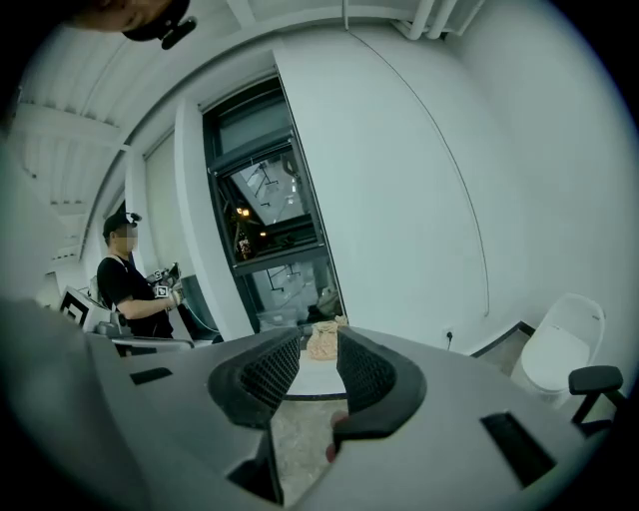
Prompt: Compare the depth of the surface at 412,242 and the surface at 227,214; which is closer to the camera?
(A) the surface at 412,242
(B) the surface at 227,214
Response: (A) the surface at 412,242

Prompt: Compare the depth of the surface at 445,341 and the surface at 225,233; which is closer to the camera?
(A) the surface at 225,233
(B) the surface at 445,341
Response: (B) the surface at 445,341

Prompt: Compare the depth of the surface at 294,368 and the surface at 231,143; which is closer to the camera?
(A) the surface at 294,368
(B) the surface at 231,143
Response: (A) the surface at 294,368

